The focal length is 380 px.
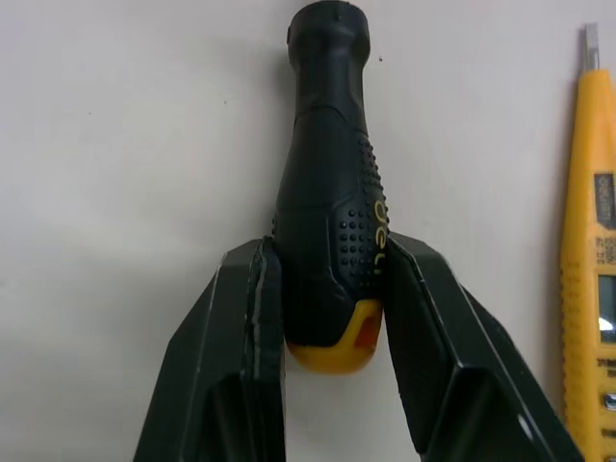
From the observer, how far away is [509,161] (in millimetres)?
115

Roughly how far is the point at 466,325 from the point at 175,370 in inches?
1.85

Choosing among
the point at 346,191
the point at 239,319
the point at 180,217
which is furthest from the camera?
the point at 180,217

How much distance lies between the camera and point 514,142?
116mm

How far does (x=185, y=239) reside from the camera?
4.25 inches

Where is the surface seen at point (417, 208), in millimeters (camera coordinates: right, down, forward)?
(33, -7, 111)

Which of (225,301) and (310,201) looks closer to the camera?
(225,301)

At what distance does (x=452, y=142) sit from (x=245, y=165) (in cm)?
6.3

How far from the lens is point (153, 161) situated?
0.367 feet

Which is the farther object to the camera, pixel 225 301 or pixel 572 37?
pixel 572 37

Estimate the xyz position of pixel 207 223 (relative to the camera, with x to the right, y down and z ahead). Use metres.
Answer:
(-0.028, -0.002, 0.109)

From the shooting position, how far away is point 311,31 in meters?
0.099

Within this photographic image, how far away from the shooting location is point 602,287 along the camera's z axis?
103mm

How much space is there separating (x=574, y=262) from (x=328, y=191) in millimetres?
77

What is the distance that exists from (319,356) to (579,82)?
118 millimetres

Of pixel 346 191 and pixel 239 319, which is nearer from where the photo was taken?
pixel 239 319

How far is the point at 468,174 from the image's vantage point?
114 mm

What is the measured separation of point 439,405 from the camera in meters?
0.060

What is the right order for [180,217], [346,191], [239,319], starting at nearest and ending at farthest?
[239,319] → [346,191] → [180,217]

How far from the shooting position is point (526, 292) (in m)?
0.109

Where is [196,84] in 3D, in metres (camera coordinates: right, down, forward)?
(-0.034, -0.045, 0.115)

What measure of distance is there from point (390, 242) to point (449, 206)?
0.037 meters

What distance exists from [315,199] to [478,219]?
2.23 inches
